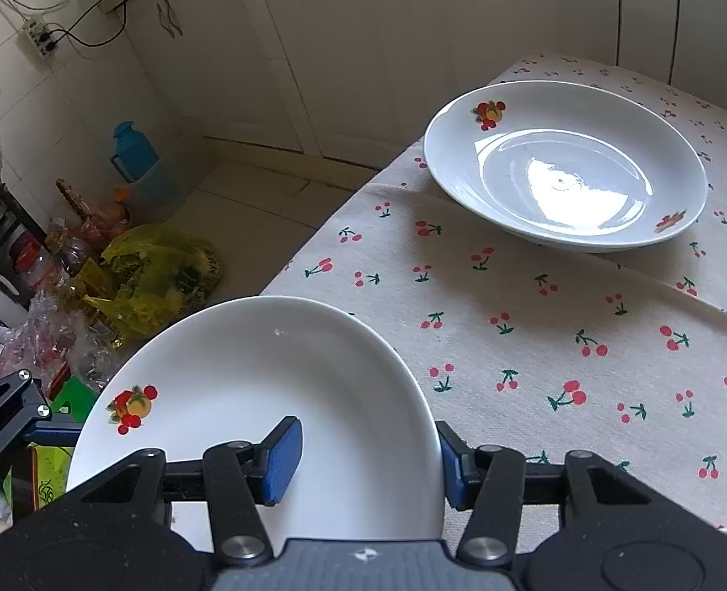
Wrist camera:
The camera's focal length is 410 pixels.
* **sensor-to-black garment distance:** no black garment in this image
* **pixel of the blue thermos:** <130, 148>
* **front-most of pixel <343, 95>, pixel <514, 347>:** pixel <514, 347>
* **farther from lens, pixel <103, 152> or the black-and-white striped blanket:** not in view
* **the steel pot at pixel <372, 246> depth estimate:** not in view
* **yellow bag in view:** true
